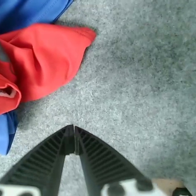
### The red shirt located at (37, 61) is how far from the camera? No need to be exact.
17 cm

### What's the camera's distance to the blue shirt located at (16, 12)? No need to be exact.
18 cm

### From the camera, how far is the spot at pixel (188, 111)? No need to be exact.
20 cm

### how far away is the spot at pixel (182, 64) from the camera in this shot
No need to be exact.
19 cm

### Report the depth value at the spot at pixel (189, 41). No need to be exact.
19 cm

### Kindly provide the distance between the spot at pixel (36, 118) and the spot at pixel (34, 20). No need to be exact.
10 cm

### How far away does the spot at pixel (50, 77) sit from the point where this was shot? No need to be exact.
17 cm

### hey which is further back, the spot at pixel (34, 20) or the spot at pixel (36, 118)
the spot at pixel (36, 118)

